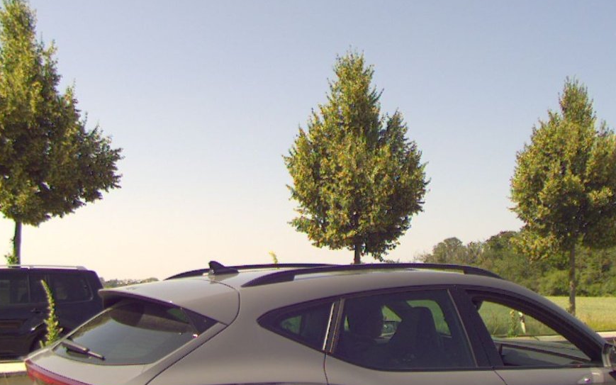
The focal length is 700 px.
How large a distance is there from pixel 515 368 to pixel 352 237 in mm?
22110

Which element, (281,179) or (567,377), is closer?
(567,377)

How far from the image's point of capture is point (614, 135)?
31.7 meters

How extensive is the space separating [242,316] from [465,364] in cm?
112

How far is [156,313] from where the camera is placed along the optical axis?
9.12ft

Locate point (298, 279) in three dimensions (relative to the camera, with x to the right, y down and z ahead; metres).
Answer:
(-0.05, 0.36, 2.99)

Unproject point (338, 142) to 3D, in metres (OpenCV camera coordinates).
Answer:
(1.03, -1.62, 24.71)

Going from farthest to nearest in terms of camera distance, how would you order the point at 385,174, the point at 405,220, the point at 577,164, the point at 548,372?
the point at 577,164, the point at 405,220, the point at 385,174, the point at 548,372

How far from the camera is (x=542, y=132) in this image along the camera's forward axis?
3300 centimetres

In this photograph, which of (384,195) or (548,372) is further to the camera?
(384,195)

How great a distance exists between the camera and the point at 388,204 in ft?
83.5

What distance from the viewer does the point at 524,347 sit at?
4211mm

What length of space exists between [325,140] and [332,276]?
2400 centimetres

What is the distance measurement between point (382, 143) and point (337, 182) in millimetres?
2144

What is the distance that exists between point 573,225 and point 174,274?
31.7 metres

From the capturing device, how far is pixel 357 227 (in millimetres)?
24370

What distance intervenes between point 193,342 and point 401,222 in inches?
938

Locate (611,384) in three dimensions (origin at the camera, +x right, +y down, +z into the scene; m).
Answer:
(1.56, 0.96, 3.62)

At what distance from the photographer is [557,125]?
32697 mm

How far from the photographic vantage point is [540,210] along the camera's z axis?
105 ft

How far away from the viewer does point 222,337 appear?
2651 mm

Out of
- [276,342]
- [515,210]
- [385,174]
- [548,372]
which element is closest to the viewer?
[276,342]

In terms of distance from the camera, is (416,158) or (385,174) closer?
(385,174)
